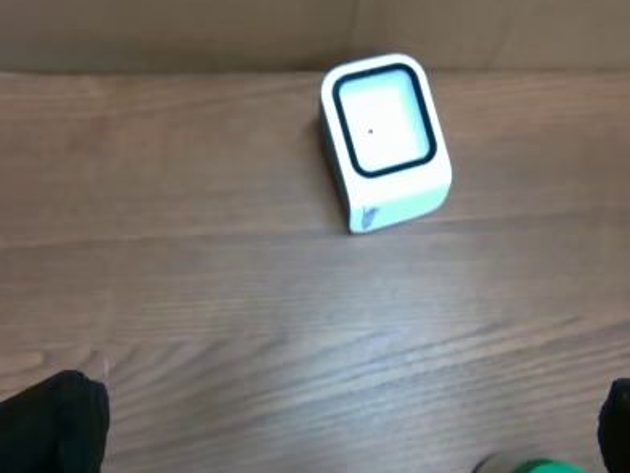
The estimated depth of pixel (77, 111) from the camera is forty-nine centimetres.
The estimated depth of pixel (158, 335) from the camera is forty-two centimetres.
The estimated depth of pixel (518, 84) from the camera is fifty-two centimetres.
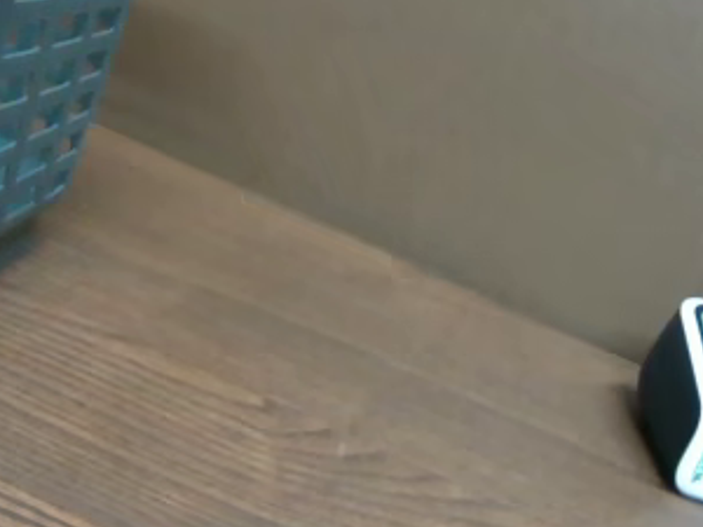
The estimated depth of pixel (530, 500) from the camera is forty centimetres.
The estimated depth of pixel (467, 345) from the camera is fifty-four centimetres.
The estimated depth of pixel (469, 3) from the camera is fifty-seven centimetres.
